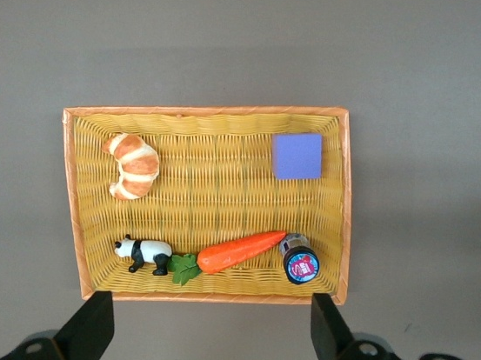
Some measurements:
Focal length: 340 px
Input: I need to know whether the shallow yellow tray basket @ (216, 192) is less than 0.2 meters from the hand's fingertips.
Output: No.
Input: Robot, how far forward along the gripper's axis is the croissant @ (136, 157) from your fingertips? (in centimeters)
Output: 32.3
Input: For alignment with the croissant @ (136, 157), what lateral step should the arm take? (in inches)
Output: 5.0 to the left
